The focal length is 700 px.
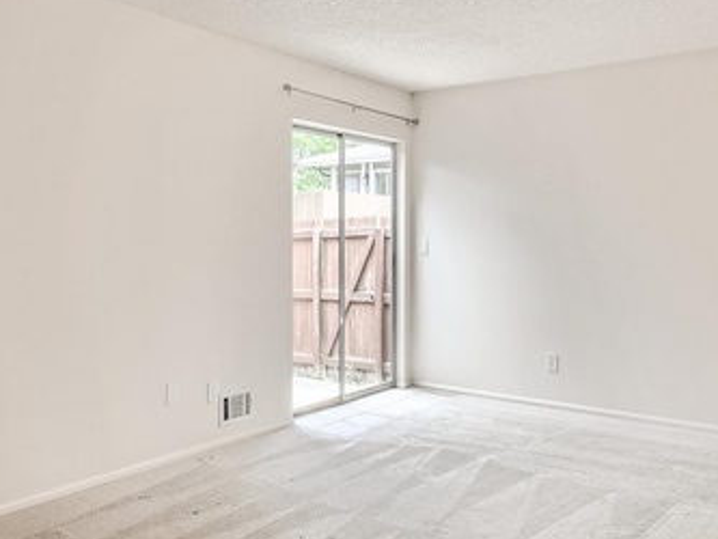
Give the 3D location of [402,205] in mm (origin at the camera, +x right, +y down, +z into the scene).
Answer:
(372, -548, 5957)

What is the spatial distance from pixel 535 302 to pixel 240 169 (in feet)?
8.01

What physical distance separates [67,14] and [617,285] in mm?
3838

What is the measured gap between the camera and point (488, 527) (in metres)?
3.09

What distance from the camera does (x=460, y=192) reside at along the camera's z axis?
572 cm

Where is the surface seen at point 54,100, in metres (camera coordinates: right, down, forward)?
(-1.49, -0.83, 3.46)

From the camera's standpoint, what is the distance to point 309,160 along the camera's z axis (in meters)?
5.15

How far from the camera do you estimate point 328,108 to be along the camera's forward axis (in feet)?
16.8

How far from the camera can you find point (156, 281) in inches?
156

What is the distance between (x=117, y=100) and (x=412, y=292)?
309 centimetres

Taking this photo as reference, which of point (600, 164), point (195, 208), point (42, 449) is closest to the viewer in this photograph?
point (42, 449)

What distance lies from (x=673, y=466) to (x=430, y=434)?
57.4 inches

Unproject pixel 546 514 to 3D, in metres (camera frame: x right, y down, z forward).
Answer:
(0.86, 1.12, 3.24)

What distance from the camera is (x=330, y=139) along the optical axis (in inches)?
208

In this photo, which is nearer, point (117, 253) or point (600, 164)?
point (117, 253)

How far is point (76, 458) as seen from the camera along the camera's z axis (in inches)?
142

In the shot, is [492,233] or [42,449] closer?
[42,449]

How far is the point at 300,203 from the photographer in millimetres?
5083

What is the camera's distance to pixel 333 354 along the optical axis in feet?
18.2

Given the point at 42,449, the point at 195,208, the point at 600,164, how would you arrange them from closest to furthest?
the point at 42,449 < the point at 195,208 < the point at 600,164

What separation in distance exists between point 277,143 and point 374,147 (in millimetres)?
1297

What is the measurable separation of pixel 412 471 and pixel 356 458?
384mm

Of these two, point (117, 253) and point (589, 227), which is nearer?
point (117, 253)
